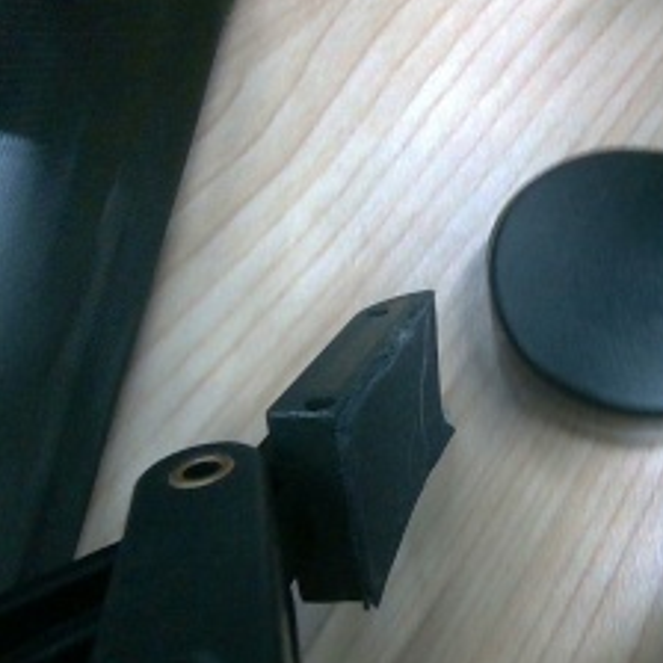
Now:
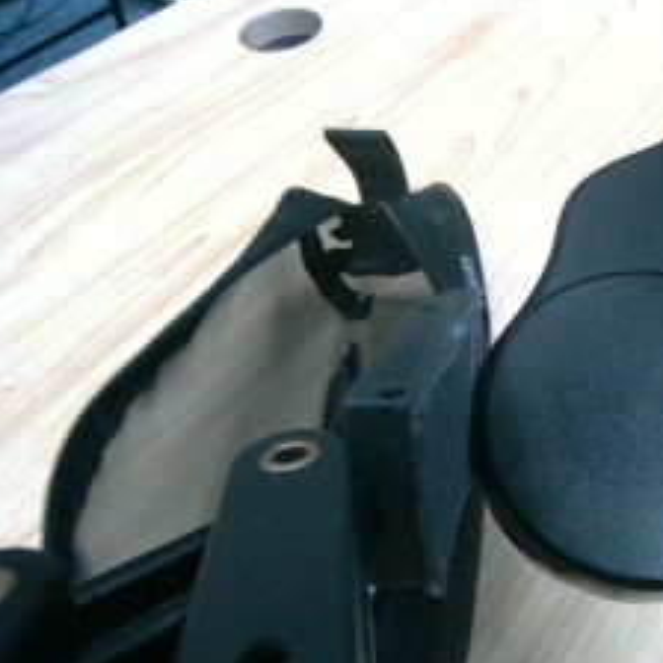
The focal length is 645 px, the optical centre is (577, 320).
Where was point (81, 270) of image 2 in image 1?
out of view
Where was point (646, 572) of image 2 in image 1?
moved
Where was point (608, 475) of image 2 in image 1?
moved
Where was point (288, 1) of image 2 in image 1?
out of view
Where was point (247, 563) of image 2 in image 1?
on the gripper
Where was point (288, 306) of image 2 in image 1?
out of view
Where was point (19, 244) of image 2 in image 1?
out of view
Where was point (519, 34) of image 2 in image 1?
out of view
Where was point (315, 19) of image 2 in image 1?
out of view
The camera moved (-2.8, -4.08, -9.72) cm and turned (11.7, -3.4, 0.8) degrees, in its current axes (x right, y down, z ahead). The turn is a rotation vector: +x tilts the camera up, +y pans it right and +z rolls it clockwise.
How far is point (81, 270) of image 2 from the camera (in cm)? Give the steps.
Match in image 1: out of view, so can't triangulate
Depth by eye ≈ 27.8 cm
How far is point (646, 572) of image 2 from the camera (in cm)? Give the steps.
Match in image 1: it moved, so can't triangulate
Depth by eye ≈ 8.1 cm
